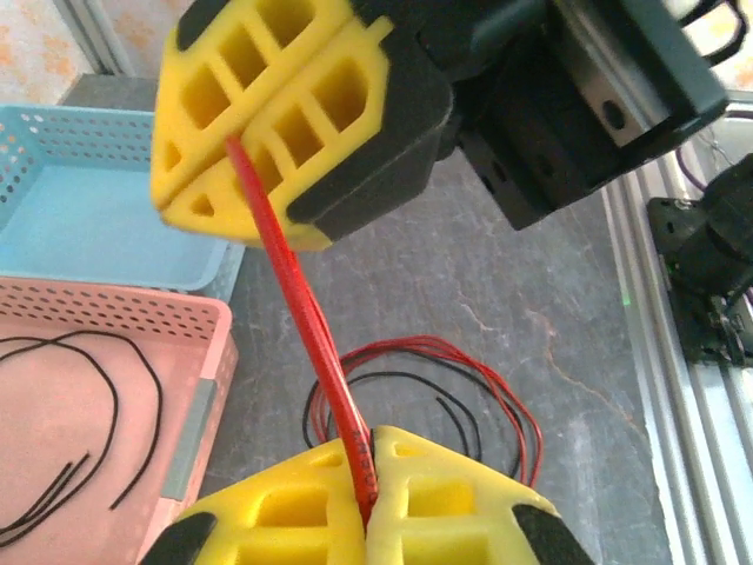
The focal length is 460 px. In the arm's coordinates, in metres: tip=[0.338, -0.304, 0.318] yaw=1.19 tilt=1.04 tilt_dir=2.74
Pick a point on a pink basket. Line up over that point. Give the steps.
Pink basket: at (55, 400)
Where the gripper would land: (376, 454)
Error right in the image ≈ -0.273 m
Error up in the image ≈ 0.115 m
Image right, in the arm's axes = (cos(yaw), sin(yaw)) = (cos(1.19), sin(1.19)) = (0.372, 0.928)
Image up, in the arm's axes = (-sin(yaw), cos(yaw)) = (-0.928, 0.372)
Move = error right × image right + error up × image up = -0.273 × (0.372, 0.928) + 0.115 × (-0.928, 0.372) = (-0.208, -0.211) m
Target = tip + move = (0.338, -0.304) + (-0.208, -0.211) = (0.130, -0.515) m
Length of the move = √((-0.208)² + (-0.211)²) = 0.296 m
Lined up already (within 0.02 m)? 0.296 ≥ 0.02, so no
